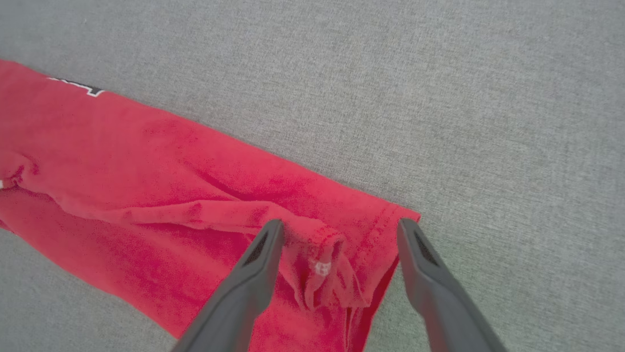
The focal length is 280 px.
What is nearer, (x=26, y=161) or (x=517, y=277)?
(x=517, y=277)

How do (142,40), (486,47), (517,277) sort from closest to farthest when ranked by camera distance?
(517,277) → (486,47) → (142,40)

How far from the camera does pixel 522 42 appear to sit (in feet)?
0.596

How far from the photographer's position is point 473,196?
0.516ft

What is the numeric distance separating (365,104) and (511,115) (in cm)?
9.1

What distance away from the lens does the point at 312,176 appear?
0.537ft

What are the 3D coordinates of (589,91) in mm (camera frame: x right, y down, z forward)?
(176, -54, 164)

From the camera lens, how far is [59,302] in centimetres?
20.4

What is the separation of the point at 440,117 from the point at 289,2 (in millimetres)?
151

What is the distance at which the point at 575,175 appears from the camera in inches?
5.93

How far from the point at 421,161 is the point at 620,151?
0.118 m

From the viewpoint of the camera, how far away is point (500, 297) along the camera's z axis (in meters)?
0.142

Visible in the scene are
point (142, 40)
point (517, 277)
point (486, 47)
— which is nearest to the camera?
point (517, 277)

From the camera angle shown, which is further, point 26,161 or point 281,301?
point 26,161

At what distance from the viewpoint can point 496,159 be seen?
161mm

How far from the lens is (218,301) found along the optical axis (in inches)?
2.84

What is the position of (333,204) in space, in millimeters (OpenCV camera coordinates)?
(12, 16, 156)

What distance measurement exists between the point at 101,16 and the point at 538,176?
0.373m

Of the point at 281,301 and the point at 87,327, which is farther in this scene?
the point at 87,327

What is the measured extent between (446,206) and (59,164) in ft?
0.839

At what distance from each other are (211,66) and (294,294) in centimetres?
17.2

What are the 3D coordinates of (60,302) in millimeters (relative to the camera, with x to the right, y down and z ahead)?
(-176, 88, 204)

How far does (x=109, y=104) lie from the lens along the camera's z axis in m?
0.208
